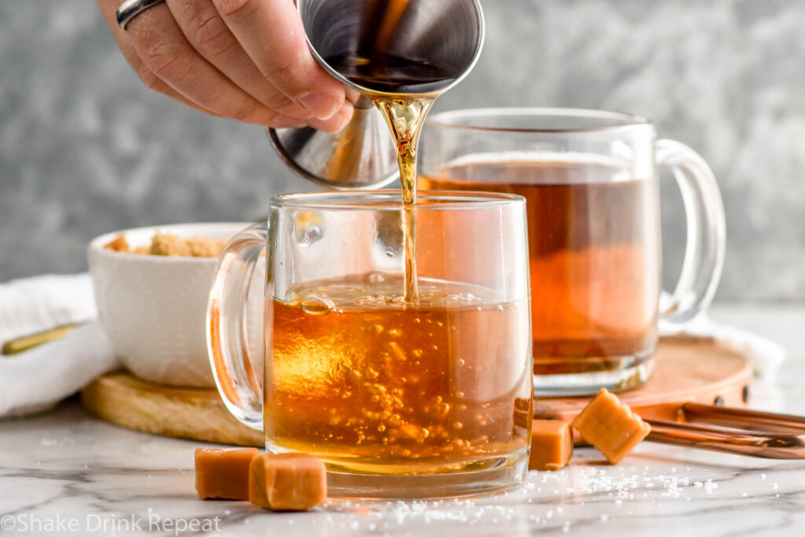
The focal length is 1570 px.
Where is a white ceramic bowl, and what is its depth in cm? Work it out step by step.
Location: (163, 304)
Opposite edges: (119, 232), (213, 384)
Apparent size = √((213 - 119)² + (384 - 232)²) = 179 px
Physical size ≈ 7.0 cm
Depth = focal length × physical size / apparent size = 1570 × 7.0 / 179 = 61.4 cm
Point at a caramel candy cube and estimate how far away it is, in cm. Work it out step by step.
Location: (611, 426)
Opposite edges: (585, 406), (637, 444)
Apparent size = √((637 - 585)² + (444 - 406)²) = 64 px
Physical size ≈ 2.2 cm
Depth = focal length × physical size / apparent size = 1570 × 2.2 / 64 = 54.0 cm
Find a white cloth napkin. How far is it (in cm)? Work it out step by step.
Location: (742, 345)
Opposite edges: (692, 321), (781, 365)
Apparent size = √((781 - 692)² + (365 - 321)²) = 99 px
Physical size ≈ 4.3 cm
Depth = focal length × physical size / apparent size = 1570 × 4.3 / 99 = 68.2 cm
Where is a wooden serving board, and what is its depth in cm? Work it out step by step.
Location: (216, 421)
Opposite edges: (91, 411), (748, 377)
Apparent size = √((748 - 91)² + (411 - 377)²) = 658 px
Physical size ≈ 25.5 cm
Depth = focal length × physical size / apparent size = 1570 × 25.5 / 658 = 60.8 cm
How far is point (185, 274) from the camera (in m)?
0.603
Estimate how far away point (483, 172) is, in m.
0.597
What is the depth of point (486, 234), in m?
0.505
